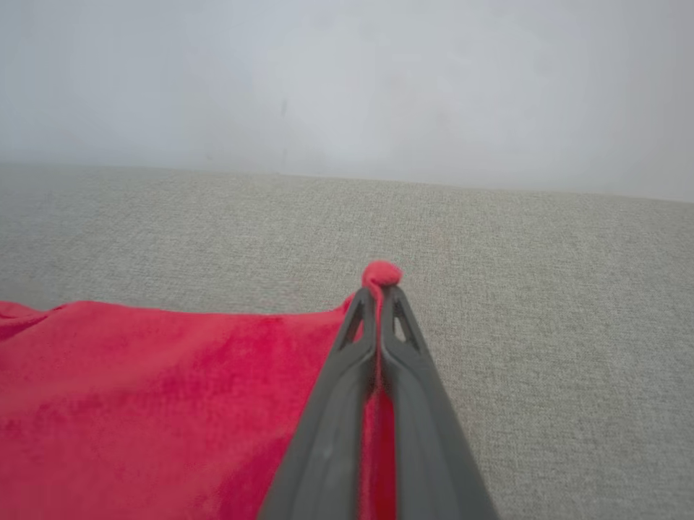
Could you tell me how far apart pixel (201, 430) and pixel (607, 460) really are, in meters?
0.159
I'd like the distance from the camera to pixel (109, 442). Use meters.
0.139
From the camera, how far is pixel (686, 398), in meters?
0.132
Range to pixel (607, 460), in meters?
0.118
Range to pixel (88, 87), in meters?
0.455
